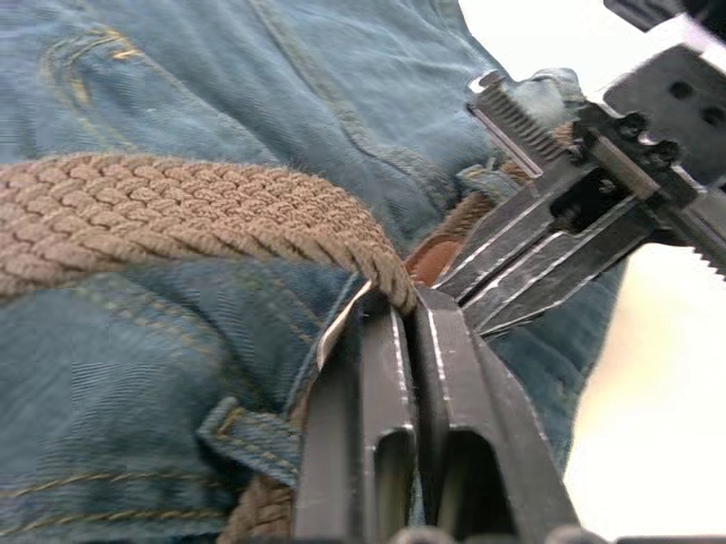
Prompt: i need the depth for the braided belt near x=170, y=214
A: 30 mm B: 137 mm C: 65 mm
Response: C

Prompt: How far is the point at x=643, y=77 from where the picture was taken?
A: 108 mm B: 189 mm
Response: A

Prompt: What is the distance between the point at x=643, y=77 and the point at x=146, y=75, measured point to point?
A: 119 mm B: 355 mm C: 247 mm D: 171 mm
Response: D

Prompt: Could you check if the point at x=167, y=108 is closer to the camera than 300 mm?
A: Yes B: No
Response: A

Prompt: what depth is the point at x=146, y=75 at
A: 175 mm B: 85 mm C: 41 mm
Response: A

